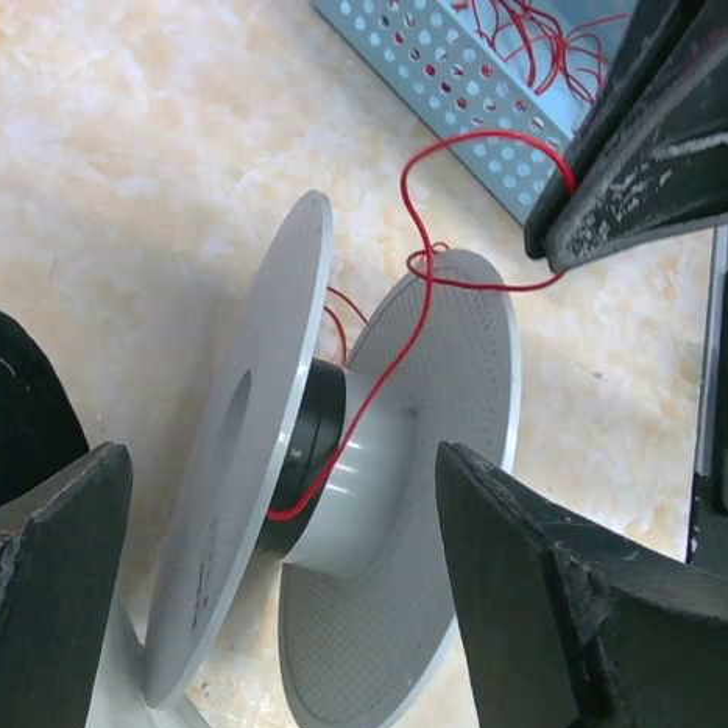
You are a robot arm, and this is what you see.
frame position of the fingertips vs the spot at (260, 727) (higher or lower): higher
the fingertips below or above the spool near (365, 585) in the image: above
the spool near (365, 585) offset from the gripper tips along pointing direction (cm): 1.8
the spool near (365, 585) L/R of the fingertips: right
